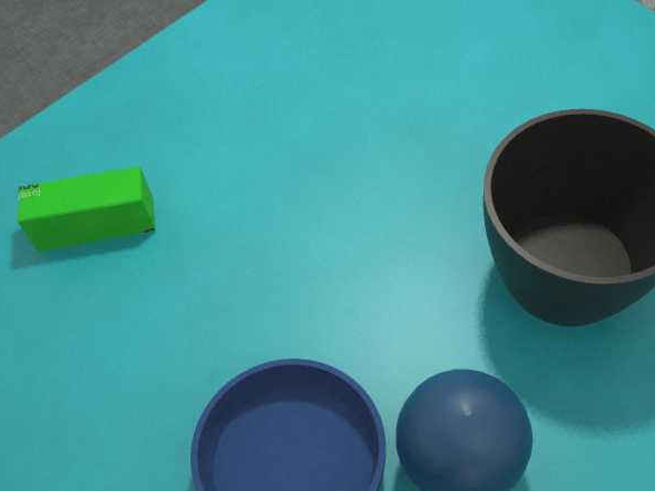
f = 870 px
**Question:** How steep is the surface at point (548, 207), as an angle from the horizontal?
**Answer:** 70 deg.

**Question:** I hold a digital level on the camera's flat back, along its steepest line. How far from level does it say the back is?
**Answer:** 33 deg.

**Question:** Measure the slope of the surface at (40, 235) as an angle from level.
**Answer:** 90 deg.

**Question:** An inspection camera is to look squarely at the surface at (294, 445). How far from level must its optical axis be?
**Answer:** 90 deg.

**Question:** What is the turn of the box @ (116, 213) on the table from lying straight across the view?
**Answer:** 9 deg.

